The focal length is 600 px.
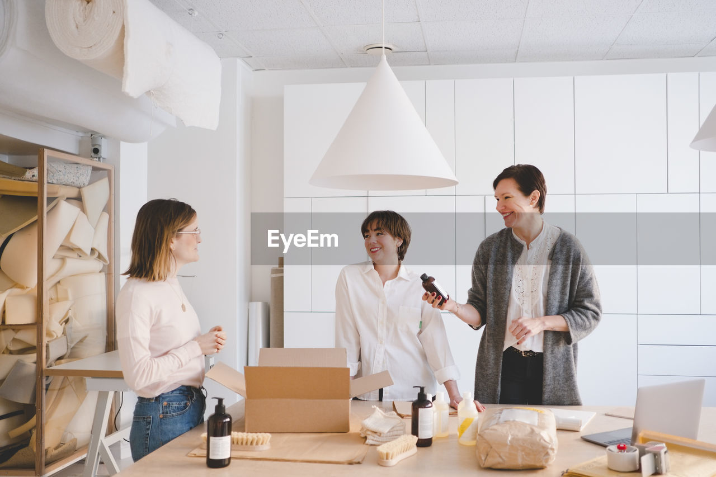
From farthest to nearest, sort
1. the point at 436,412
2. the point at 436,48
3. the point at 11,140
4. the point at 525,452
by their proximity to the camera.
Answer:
the point at 436,48 → the point at 11,140 → the point at 436,412 → the point at 525,452

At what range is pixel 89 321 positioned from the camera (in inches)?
136

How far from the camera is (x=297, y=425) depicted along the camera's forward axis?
1.78 m

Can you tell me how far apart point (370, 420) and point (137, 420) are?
2.47ft

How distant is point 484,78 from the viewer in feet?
13.5

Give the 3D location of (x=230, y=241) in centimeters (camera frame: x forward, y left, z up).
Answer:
(398, 84, -2)

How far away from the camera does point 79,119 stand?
2.74 meters

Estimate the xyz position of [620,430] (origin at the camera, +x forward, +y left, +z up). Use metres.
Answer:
(1.76, -0.77, -0.56)

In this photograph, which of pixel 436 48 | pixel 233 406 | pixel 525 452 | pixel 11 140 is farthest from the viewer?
pixel 436 48

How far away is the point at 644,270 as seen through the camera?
3.65 m

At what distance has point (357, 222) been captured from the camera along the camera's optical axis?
12.8ft

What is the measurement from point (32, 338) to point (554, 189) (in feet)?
10.2

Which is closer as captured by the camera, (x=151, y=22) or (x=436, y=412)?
(x=436, y=412)

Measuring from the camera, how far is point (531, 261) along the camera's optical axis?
7.63ft

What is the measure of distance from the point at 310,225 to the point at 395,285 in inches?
62.2

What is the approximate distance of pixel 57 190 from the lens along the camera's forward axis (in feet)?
10.6

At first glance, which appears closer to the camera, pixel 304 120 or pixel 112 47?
pixel 112 47

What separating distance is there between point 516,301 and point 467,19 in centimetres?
175

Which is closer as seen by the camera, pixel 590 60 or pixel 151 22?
pixel 151 22

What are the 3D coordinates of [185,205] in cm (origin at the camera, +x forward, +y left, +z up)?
(209, 59, 11)

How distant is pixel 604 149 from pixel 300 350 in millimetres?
2637

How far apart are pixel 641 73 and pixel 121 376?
3.62 meters

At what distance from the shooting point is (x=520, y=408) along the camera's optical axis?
1.67 metres
